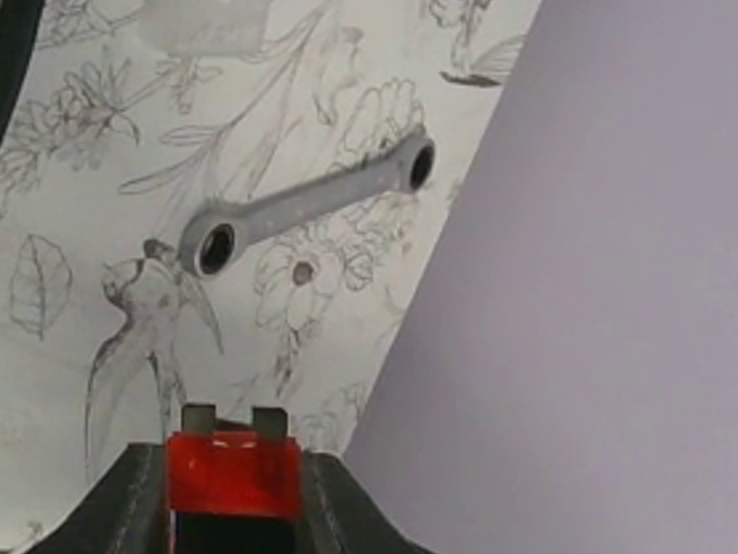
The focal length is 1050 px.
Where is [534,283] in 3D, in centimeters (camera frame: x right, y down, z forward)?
(11.2, 0.6, 73.9)

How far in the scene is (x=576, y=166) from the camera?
739 mm

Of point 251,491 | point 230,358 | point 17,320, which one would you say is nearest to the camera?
point 251,491

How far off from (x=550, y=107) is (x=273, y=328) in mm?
281

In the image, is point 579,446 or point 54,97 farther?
point 579,446

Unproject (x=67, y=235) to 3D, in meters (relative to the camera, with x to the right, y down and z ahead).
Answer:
(-0.122, -0.017, 0.413)

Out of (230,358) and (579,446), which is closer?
(230,358)

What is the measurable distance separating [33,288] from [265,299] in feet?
0.60

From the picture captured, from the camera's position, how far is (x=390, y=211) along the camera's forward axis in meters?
0.66

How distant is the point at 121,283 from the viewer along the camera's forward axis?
0.45 m

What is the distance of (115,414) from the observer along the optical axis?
486 mm

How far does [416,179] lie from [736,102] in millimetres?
215

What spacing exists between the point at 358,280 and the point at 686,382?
22.4 centimetres

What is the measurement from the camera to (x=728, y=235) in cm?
70.1

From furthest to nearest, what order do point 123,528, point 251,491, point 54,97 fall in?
point 54,97
point 251,491
point 123,528

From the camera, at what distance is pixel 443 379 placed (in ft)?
2.46

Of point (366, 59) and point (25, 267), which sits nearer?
point (25, 267)

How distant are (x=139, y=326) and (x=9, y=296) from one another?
0.296 ft

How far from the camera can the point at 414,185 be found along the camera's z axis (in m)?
0.67

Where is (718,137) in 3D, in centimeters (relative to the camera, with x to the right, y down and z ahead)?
(22.3, -8.9, 71.2)

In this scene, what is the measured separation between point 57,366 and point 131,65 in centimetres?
13.0

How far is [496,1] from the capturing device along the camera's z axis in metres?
0.69

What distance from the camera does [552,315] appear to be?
73.3 centimetres
